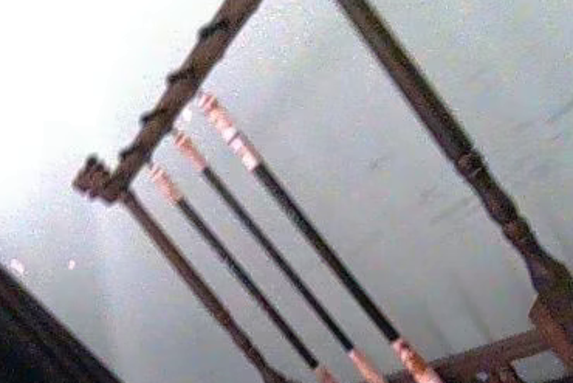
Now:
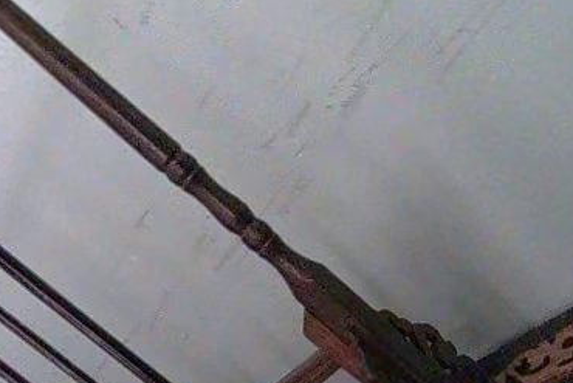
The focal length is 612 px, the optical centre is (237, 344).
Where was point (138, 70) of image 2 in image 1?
[421, 36]
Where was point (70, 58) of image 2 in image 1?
[402, 55]
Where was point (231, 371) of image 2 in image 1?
[415, 309]
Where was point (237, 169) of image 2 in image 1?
[485, 141]
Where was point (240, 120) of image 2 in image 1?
[505, 99]
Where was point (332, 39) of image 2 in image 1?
out of view
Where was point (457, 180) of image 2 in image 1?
out of view
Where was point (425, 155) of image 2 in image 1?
out of view
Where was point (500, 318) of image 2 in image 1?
out of view
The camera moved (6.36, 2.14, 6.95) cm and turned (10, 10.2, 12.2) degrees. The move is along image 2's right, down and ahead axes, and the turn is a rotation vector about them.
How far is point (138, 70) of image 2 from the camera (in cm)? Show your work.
Match in image 1: (421, 36)
Lens distortion: small
Corrected for the turn = (421, 36) rotated by (-10, -10.2, -12.2) degrees = (248, 149)
Disparity in x = 248 - 138 = 110 px
Pixels from centre = 248 - 237 = 11 px
Depth = (focal length · move right - pixels from centre · move ahead) / disparity = (612 · 6.36 - 11 · 6.95) / 110 = (3892.32 - 76.45) / 110 = 3815.87 / 110 = 34.7 cm
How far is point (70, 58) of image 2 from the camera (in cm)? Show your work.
Match in image 1: (402, 55)
Lens distortion: small
Corrected for the turn = (402, 55) rotated by (-10, -10.2, -12.2) degrees = (235, 167)
Disparity in x = 235 - 70 = 165 px
Pixels from centre = 235 - 237 = -2 px
Depth = (focal length · move right - pixels from centre · move ahead) / disparity = (612 · 6.36 - (-2) · 6.95) / 165 = (3892.32 - (-13.9)) / 165 = 3906.22 / 165 = 23.7 cm
